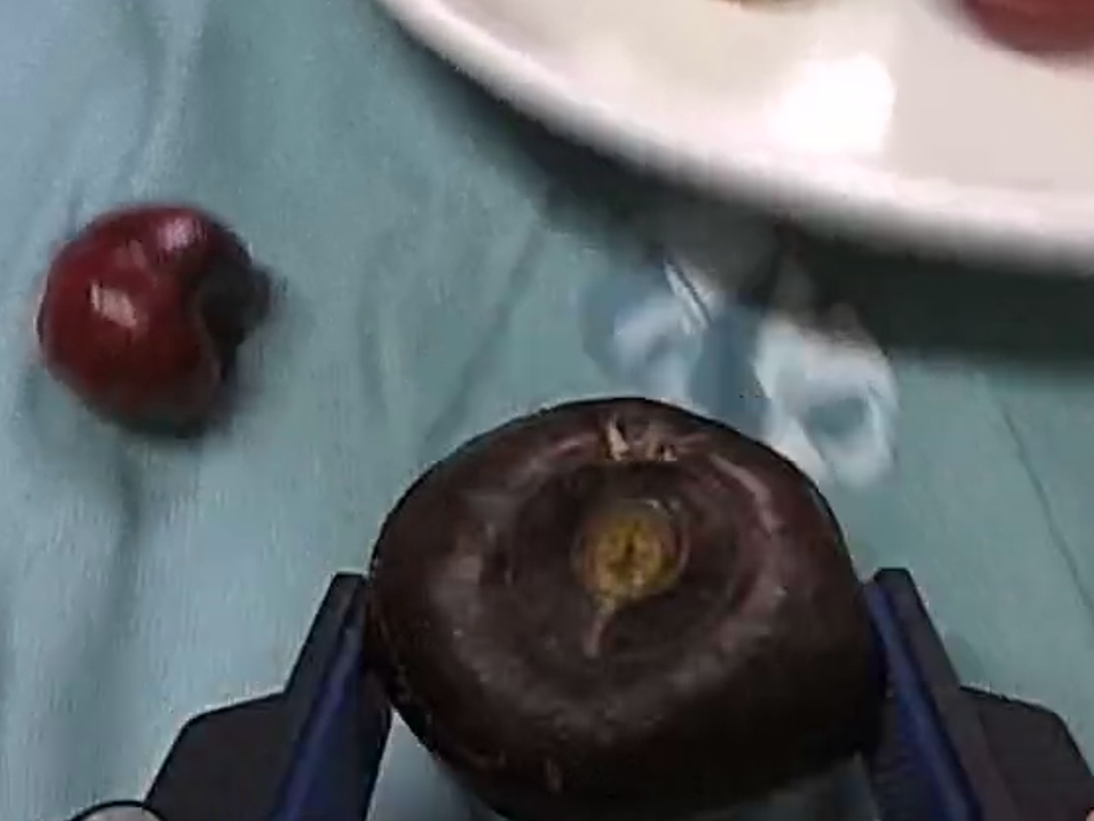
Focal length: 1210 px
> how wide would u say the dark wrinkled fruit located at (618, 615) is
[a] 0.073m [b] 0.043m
[b] 0.043m
